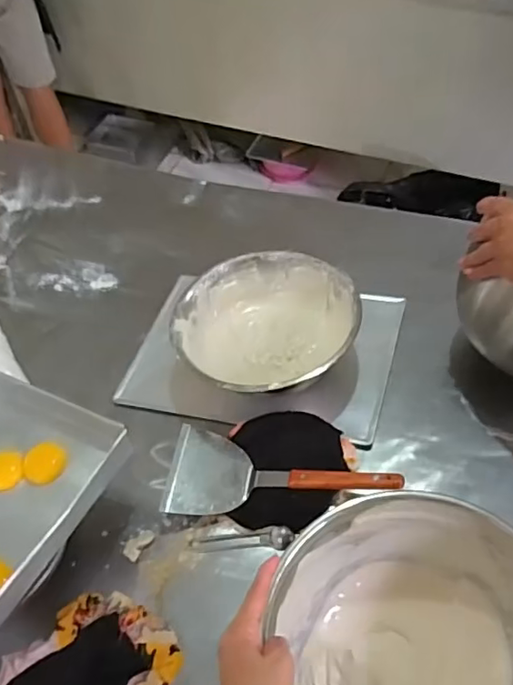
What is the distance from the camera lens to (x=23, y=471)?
618 mm

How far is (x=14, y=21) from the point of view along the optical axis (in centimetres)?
191.7

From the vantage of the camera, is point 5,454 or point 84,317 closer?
point 5,454

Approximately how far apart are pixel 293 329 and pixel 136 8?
1.788 metres

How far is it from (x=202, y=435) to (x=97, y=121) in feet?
7.754

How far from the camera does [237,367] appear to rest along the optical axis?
76.8 centimetres

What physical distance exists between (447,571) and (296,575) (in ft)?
0.541

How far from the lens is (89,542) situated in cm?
65.7

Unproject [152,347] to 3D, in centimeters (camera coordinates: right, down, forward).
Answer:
(-14.4, 1.3, 84.0)

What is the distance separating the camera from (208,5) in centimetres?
209.1

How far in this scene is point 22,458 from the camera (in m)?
0.622

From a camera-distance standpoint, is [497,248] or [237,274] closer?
[497,248]

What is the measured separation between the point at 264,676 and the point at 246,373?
42.8cm

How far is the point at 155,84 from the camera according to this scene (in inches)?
92.63

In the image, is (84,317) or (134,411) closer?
(134,411)

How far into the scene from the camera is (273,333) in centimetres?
79.1

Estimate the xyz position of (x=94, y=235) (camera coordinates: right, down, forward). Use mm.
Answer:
(-265, -168, 1030)

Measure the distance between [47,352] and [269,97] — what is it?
1732mm

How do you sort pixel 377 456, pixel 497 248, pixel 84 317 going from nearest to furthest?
1. pixel 497 248
2. pixel 377 456
3. pixel 84 317

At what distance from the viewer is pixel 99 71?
2351mm

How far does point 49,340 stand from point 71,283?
0.394ft

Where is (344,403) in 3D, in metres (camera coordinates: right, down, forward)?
(0.115, 0.081, 0.732)

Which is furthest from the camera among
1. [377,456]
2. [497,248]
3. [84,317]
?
[84,317]
